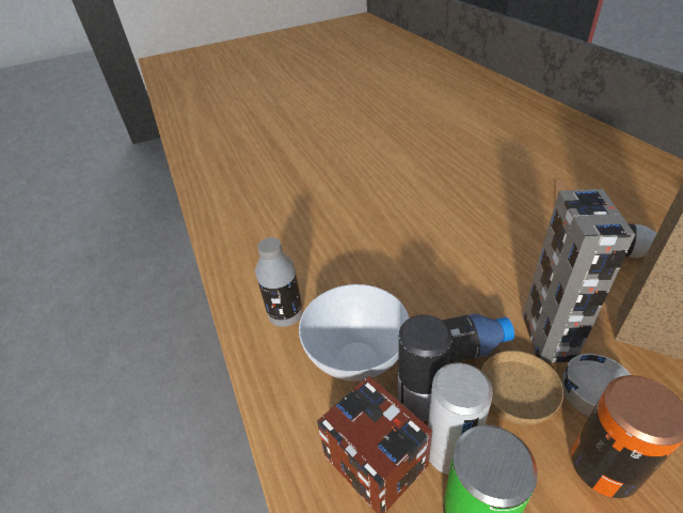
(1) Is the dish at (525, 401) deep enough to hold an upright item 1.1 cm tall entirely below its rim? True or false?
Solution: True
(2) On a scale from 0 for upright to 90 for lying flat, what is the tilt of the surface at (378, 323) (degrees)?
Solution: 35
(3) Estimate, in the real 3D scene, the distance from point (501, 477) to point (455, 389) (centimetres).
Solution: 7.6
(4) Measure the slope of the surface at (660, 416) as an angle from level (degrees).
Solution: 0
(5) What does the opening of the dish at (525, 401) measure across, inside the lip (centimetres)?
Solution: 9.0
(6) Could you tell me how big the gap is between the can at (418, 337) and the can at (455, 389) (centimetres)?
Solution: 1.3
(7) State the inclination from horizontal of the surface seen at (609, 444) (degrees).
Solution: 90
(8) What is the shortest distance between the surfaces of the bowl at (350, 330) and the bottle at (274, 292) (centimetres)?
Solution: 4.3
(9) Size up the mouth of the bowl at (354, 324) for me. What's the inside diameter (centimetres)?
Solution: 13.2
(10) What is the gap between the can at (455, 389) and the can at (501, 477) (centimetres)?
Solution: 0.5
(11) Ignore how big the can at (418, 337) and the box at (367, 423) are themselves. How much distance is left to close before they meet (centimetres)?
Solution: 2.5
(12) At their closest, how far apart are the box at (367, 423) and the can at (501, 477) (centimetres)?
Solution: 3.1
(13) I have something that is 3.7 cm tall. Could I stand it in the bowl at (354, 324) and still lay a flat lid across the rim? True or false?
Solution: True
